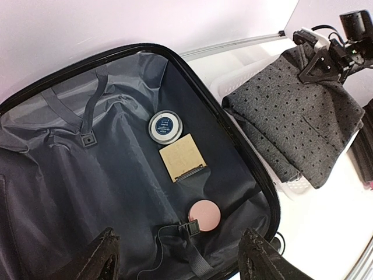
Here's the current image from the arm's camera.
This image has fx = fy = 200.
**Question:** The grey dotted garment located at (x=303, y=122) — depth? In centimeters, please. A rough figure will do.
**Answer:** About 29 cm

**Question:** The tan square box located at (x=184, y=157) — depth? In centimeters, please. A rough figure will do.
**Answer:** About 36 cm

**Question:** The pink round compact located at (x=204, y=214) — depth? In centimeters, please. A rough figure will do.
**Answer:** About 32 cm

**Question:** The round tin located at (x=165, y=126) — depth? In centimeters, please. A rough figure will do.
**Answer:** About 37 cm

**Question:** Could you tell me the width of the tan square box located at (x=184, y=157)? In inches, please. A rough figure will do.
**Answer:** About 3 in

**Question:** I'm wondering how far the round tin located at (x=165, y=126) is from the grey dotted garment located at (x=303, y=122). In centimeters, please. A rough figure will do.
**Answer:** About 24 cm

